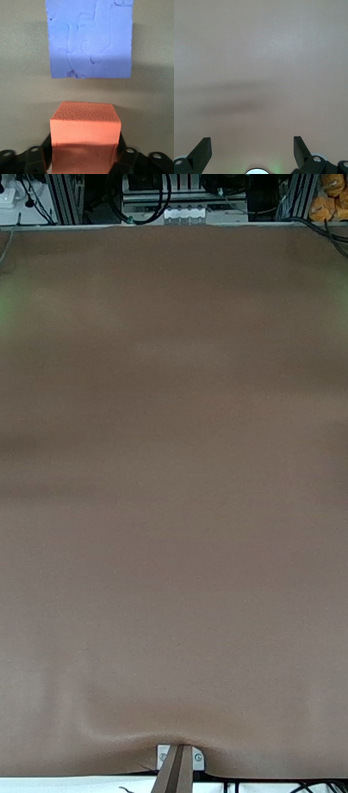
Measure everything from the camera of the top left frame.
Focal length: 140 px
Q1. Between the orange block at (85,139) and the blue-purple cube at (90,38), how far is it in centimeters?
A1. 8.2 centimetres

Q2. depth of the blue-purple cube at (90,38)
Give it in centimeters.
A2. 10.1 centimetres

Q3. From where this photo was taken, how far away is the orange block at (85,139) in centimeters?
A3. 11.9 centimetres

Q4. Nearer to camera: the point at (71,10), or the point at (150,130)?
A4. The point at (71,10)

Q5. In terms of distance to the camera, which is greater: the point at (142,155) or the point at (25,93)?
A5. The point at (25,93)

